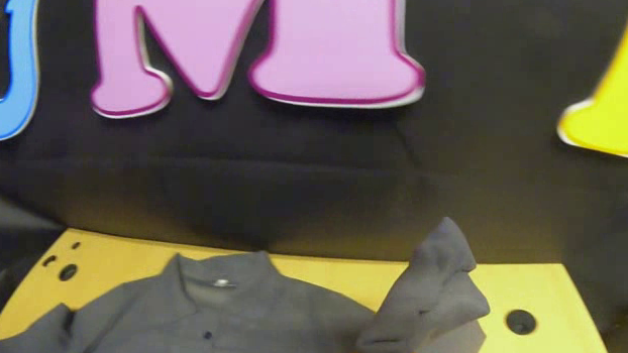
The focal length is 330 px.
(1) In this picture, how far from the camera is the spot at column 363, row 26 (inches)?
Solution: Around 8 inches.
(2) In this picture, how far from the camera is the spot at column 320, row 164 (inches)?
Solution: Around 13 inches.
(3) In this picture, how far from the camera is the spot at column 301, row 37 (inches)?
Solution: Around 9 inches.
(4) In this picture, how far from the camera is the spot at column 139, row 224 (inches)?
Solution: Around 18 inches.
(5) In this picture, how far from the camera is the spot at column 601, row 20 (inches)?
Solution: Around 6 inches.
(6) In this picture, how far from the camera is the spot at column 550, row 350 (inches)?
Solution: Around 9 inches.
